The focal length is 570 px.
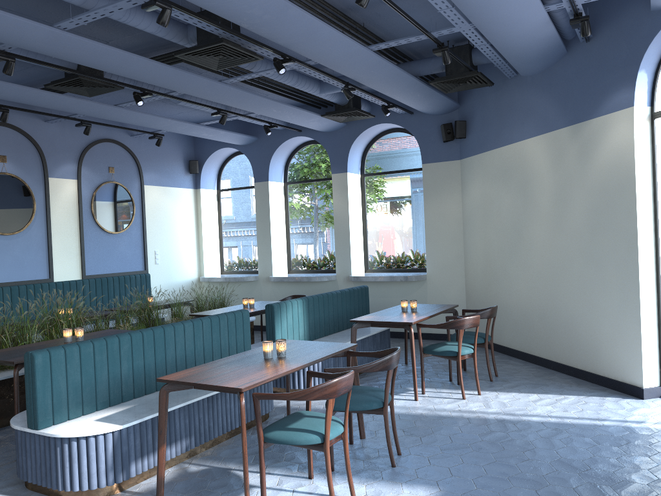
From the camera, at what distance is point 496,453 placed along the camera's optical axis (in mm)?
4120

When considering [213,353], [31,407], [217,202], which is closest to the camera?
[31,407]

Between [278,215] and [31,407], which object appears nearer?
[31,407]

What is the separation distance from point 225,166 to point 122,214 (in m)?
2.50

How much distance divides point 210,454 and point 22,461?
1269 mm

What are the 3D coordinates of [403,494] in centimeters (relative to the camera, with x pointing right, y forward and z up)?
(45, 352, -152)

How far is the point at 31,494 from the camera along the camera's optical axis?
12.3 ft

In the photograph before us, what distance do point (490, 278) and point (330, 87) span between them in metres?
3.36

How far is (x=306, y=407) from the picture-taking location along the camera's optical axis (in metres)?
3.81

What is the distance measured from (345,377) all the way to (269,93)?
649 centimetres

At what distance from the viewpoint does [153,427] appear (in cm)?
394

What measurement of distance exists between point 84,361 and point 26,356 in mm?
379

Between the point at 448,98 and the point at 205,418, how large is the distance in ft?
18.1

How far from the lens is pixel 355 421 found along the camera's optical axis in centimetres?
498

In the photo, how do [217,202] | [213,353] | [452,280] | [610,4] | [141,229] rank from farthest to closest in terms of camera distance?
1. [217,202]
2. [141,229]
3. [452,280]
4. [610,4]
5. [213,353]

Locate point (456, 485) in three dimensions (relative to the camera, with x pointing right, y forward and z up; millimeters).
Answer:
(794, 3618, -1499)

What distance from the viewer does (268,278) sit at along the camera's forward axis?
10.2 m

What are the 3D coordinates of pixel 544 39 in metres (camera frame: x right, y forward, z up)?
(2.04, 5.46, 1.99)

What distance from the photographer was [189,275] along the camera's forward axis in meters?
10.8

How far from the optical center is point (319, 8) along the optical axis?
5.51 metres

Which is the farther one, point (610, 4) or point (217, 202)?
point (217, 202)

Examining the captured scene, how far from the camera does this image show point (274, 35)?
197 inches
